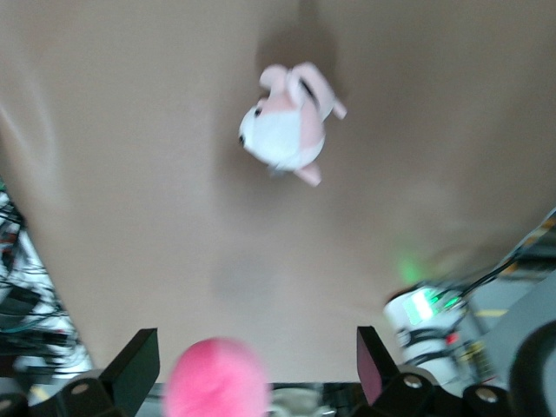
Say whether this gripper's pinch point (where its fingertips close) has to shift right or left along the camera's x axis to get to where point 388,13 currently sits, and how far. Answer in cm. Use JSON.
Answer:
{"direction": "right", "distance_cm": 16.8}

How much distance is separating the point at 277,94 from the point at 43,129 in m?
0.419

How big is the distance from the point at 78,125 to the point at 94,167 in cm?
8.7

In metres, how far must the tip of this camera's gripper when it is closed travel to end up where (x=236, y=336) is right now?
1.005

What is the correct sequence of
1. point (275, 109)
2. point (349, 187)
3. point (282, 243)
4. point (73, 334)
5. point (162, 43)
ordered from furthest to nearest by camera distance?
point (73, 334) → point (282, 243) → point (349, 187) → point (162, 43) → point (275, 109)

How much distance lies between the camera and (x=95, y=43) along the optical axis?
484 millimetres

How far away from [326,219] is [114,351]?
878 millimetres

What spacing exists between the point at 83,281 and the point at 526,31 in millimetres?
1050

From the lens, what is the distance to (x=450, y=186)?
2.342 ft

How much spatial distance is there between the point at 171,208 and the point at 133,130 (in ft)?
0.613

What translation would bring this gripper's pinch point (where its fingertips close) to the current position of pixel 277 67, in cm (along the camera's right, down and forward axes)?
(0.7, -27.7, 34.8)

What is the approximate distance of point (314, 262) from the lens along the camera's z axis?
859 millimetres

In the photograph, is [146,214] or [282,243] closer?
[146,214]

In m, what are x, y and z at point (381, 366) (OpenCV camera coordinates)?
(0.035, 0.054, 0.115)

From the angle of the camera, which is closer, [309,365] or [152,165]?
[152,165]

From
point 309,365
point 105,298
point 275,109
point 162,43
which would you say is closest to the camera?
point 275,109

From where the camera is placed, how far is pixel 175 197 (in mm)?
685

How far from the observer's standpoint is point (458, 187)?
0.717 meters

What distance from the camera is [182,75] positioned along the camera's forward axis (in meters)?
0.523

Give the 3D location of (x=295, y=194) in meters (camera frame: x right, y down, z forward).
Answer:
(0.033, -0.033, 0.701)

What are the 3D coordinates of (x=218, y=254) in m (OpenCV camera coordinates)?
(-0.149, 0.109, 0.814)

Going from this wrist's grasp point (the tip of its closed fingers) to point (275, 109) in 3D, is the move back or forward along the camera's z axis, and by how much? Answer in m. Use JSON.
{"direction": "forward", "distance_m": 0.268}

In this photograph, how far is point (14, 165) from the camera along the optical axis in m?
0.613

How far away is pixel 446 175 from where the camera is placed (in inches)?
27.35

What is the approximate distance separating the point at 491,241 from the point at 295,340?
0.670m

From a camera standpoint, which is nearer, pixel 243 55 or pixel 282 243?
pixel 243 55

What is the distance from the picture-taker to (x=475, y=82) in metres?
0.560
